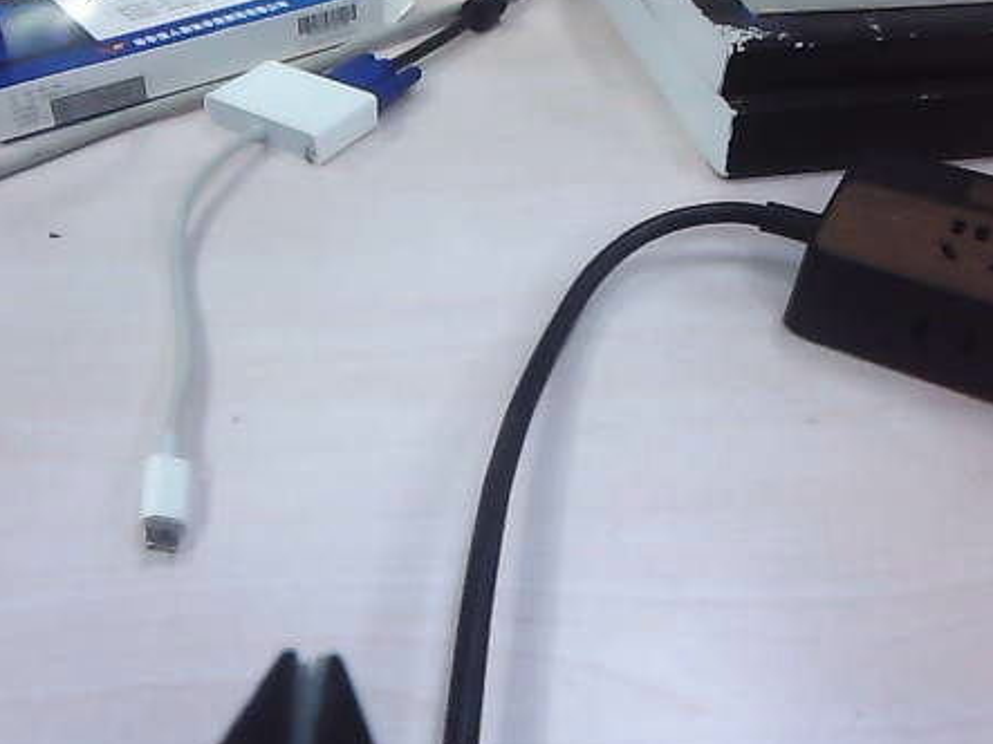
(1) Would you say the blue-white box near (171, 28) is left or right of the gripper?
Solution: Left
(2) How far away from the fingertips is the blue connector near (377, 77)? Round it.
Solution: 35 cm
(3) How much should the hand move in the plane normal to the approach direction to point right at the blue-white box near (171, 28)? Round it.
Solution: Left 10 cm, then down 5 cm
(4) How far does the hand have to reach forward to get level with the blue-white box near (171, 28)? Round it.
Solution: 38 cm
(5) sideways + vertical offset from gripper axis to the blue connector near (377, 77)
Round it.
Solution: Left 1 cm, then down 6 cm
